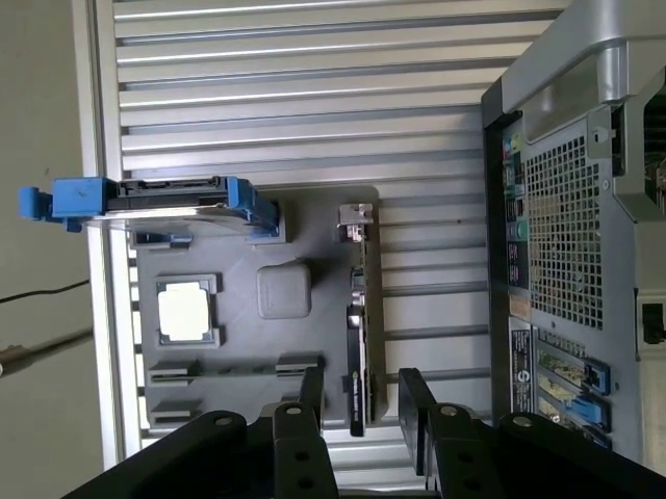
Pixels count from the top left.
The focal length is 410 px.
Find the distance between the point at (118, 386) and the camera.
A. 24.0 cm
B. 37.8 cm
B
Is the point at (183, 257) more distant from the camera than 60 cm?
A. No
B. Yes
A
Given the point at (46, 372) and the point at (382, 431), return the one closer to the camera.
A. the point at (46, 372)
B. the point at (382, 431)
B
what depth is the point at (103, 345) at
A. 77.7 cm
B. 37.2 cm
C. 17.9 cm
B
